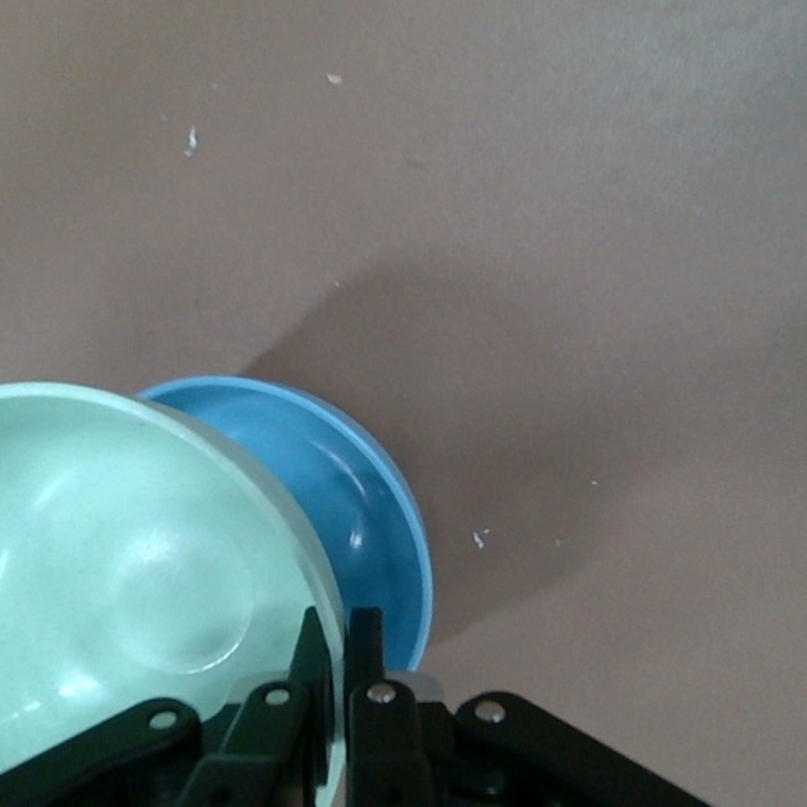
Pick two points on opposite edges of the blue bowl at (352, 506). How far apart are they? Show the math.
True span ≈ 9.9 cm
Edges: (221, 376), (433, 610)
Span in the image = √((433 - 221)² + (610 - 376)²) = 316 px
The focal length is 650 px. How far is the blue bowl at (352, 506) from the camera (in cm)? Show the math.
Depth = focal length · true span / span in the image = 650 · 9.9 / 316 = 20.4 cm
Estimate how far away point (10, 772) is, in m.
0.097
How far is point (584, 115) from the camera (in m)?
0.206
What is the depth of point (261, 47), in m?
0.223
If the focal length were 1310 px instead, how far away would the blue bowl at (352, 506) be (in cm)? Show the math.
Depth = focal length · true span / span in the image = 1310 · 9.9 / 316 = 41.0 cm
